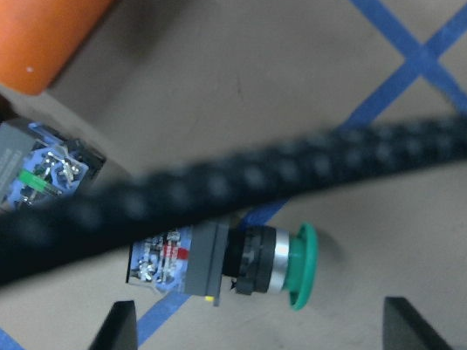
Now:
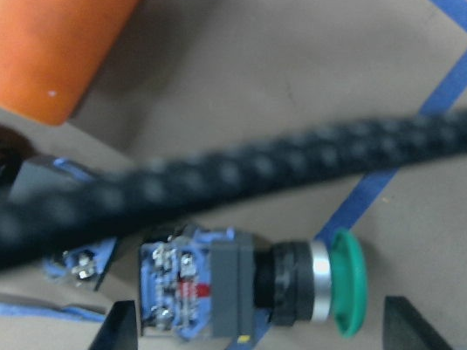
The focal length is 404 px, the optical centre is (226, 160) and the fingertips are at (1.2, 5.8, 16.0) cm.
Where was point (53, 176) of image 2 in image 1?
[25, 137]
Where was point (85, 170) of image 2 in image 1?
[57, 135]
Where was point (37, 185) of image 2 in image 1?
[12, 144]
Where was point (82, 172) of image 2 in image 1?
[53, 136]
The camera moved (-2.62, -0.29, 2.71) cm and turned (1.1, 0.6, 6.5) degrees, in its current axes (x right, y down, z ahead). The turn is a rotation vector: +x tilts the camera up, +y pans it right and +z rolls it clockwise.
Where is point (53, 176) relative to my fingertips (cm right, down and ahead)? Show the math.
In image 1: (25, 137)
Lens distortion: small
Corrected for the turn = (25, 137) rotated by (-1.1, -0.6, -6.5) degrees = (19, 168)
Shift in x = 19 − 53 = -34 px
Pixels from centre = 19 − 226 = -207 px
Depth = (focal length × move right − pixels from centre × move ahead) / shift = (404 × (-2.62) − (-207) × 2.71) / (-34) = (-1058.48 − (-560.97)) / (-34) = -497.51 / (-34) = 14.6 cm
Right of the camera = (x − centre x) × depth / focal length = (53 − 226) × 14.6 / 404 = -6.3 cm
Down from the camera = (y − centre y) × depth / focal length = (176 − 160) × 14.6 / 404 = 0.6 cm
Offset = (right, down, depth) − fingertips = (-6.3, 0.6, 14.6) − (1.2, 5.8, 16.0) = (-7.5, -5.2, -1.4) cm
Between the fingers? no
